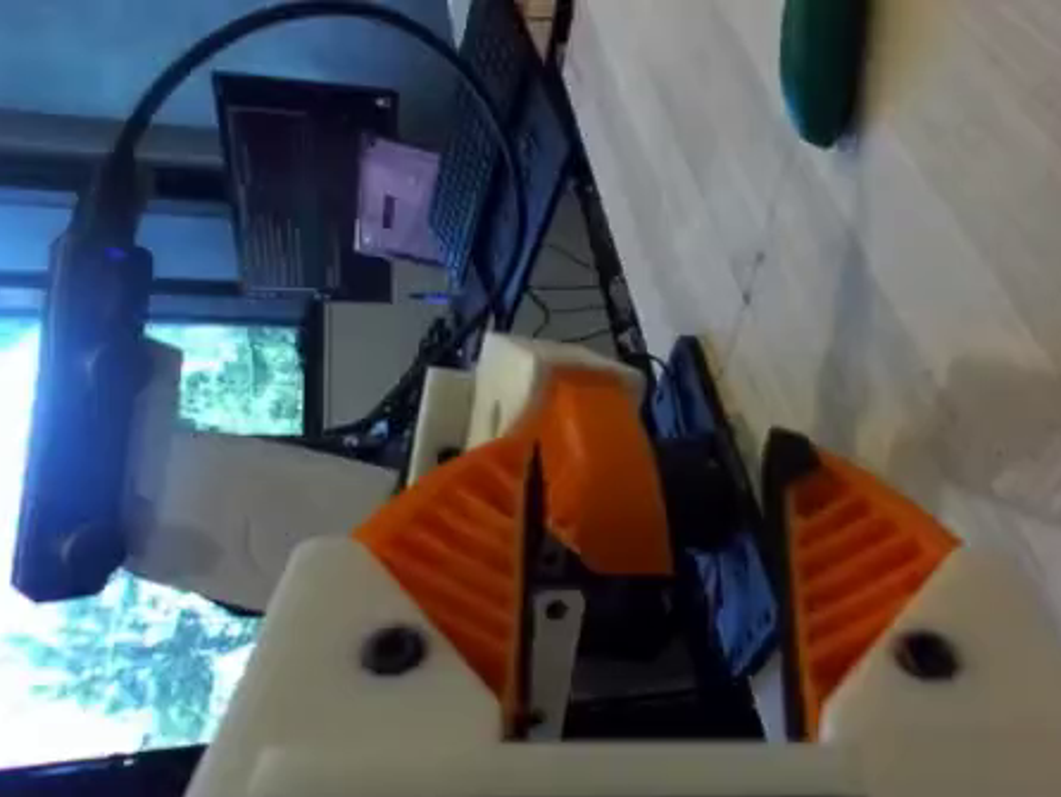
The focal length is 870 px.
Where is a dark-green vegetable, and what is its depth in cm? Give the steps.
Pixel: (824, 58)
Edge pixels: (780, 71), (861, 75)
Size in pixels = √((861 − 780)² + (75 − 71)²) = 81 px
Real size ≈ 3.4 cm
Depth = focal length × real size / size in pixels = 870 × 3.4 / 81 = 36.5 cm
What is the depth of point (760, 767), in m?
0.113
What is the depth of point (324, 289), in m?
2.125
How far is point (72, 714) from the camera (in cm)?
310.8
